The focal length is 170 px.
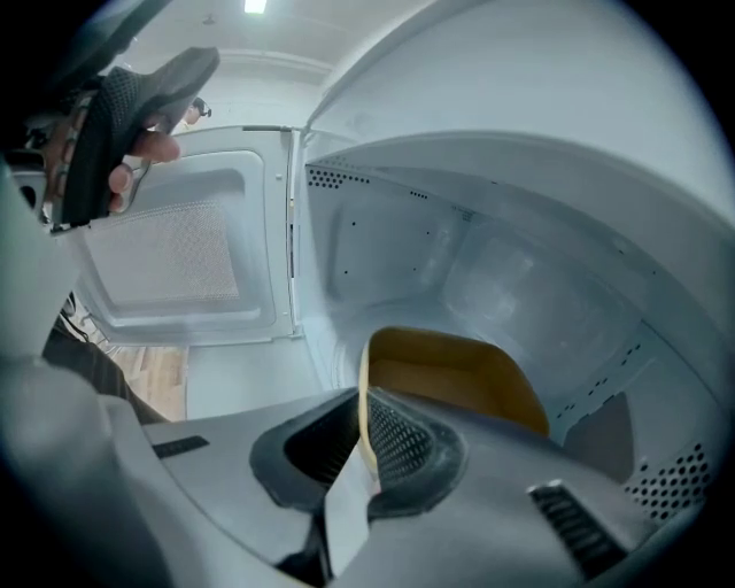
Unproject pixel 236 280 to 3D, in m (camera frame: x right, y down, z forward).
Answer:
(-0.146, -0.020, 0.164)

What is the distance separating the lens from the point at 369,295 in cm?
26.1

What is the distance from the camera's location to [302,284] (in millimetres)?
188

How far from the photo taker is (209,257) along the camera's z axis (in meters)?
0.139

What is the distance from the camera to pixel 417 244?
9.57 inches

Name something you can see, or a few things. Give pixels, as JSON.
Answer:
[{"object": "container", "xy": [458, 374]}, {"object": "door", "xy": [184, 247]}]

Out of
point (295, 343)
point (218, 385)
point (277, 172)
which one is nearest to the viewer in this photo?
point (277, 172)

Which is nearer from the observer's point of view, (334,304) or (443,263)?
(334,304)

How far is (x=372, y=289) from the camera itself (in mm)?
260

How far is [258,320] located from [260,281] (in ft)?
0.184

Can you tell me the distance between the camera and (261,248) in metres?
0.150

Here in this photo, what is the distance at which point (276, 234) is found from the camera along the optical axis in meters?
0.147

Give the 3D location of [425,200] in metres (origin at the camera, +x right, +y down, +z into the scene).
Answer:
(0.074, -0.126, 0.198)

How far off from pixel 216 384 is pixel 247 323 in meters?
0.089

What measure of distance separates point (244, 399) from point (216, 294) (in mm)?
128

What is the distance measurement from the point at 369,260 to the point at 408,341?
4.86 inches

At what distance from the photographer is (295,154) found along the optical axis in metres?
0.111

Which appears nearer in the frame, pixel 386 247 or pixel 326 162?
pixel 326 162
